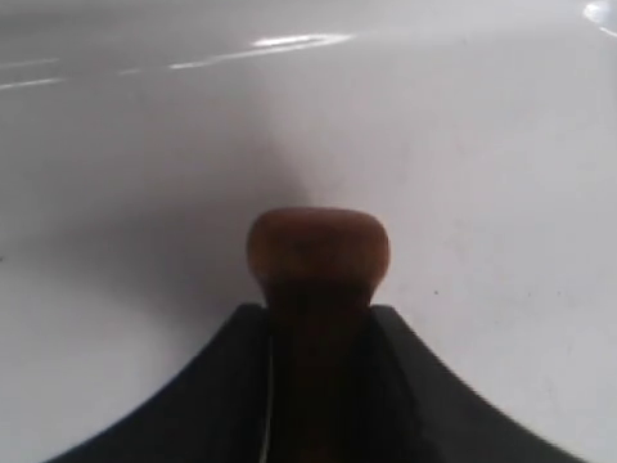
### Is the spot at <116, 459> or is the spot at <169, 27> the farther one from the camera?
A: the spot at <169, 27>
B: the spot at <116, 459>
A

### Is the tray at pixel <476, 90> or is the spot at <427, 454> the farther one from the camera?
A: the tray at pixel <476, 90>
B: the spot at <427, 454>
A

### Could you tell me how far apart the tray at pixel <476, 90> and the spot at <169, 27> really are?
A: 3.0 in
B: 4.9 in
A

